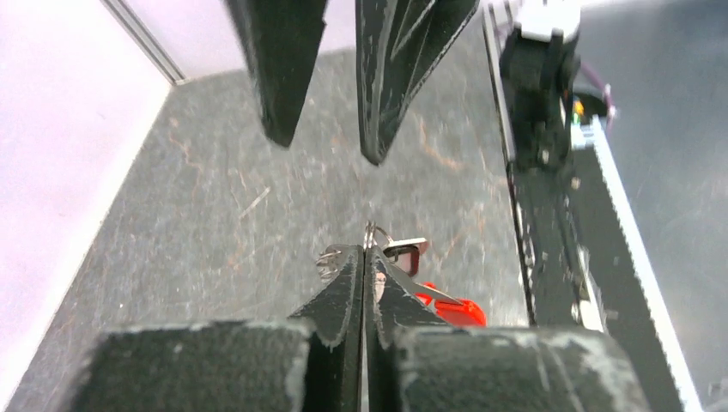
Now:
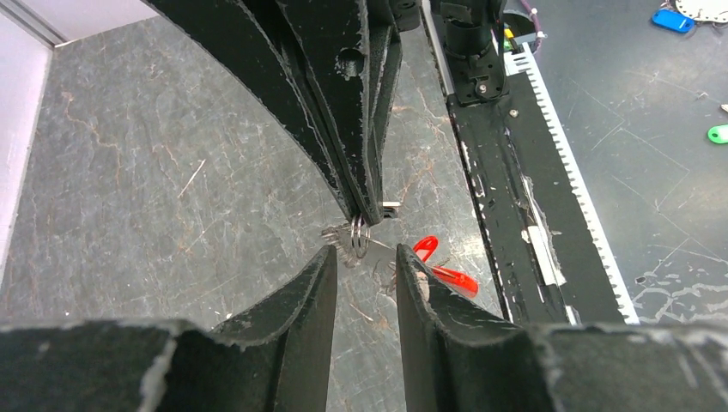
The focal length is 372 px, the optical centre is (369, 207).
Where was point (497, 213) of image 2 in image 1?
[546, 281]
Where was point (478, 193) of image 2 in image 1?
[528, 257]
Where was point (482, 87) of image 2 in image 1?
[545, 153]
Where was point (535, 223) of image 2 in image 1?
[588, 298]
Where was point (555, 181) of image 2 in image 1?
[615, 257]
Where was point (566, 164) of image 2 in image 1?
[627, 243]
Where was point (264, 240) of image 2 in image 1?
[306, 269]
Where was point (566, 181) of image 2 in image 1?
[627, 260]
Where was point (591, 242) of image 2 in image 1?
[652, 334]
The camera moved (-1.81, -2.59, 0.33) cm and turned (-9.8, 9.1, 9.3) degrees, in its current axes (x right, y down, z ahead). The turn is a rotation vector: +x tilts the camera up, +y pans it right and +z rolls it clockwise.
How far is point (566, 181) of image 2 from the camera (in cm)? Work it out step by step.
Same point in image 1: (627, 260)
Lens distortion: small
Without the rotation = (627, 260) rotated by (9.8, -9.1, -9.3) degrees = (547, 160)
Parallax in y = 160 - 181 = -21 px
Pixels from centre = 160 - 207 = -47 px
Depth = (focal length * move down - pixels from centre * move ahead) / parallax = (372 * (-2.59) - (-47) * 0.33) / (-21) = (-963.48 - (-15.51)) / (-21) = -947.97 / (-21) = 45.1 cm
